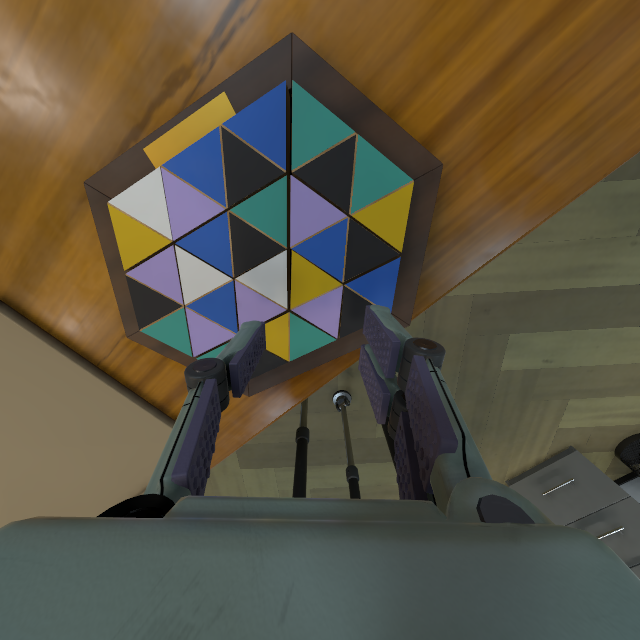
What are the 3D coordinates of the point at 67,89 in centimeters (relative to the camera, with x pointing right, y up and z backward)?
(-18.3, 16.7, -16.8)

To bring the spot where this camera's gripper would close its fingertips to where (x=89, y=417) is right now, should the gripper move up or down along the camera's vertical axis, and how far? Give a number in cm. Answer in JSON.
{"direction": "down", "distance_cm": 9.8}

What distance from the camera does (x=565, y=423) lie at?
49.83 inches

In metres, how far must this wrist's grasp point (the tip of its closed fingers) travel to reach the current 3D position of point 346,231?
0.10

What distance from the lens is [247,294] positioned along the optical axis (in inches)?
7.51

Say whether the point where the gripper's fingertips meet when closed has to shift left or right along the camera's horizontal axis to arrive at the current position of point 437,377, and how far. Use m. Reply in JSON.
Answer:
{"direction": "right", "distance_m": 0.040}

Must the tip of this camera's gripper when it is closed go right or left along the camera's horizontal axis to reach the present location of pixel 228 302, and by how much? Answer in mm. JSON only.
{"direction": "left", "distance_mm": 73}

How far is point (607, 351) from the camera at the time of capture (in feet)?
3.62

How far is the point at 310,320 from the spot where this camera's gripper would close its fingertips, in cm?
7.2

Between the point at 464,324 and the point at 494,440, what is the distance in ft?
2.56

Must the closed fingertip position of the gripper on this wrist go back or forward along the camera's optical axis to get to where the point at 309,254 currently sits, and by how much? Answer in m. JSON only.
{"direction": "forward", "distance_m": 0.050}

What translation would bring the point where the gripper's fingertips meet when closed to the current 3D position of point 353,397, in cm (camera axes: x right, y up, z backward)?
(17.6, -38.3, -106.5)

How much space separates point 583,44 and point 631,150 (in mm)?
88

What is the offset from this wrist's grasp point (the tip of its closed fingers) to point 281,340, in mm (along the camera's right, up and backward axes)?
(-31, -2, -77)

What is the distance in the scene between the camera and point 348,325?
0.20m

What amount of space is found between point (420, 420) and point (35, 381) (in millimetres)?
390

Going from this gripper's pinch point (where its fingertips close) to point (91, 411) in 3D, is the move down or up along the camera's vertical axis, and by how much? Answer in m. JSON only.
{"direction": "down", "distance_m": 0.090}

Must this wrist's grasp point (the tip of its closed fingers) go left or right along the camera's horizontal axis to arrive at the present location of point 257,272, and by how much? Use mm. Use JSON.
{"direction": "left", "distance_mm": 46}

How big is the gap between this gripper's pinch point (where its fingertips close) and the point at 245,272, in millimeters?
108

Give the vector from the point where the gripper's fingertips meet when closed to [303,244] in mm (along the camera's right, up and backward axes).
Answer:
(-9, 74, -47)
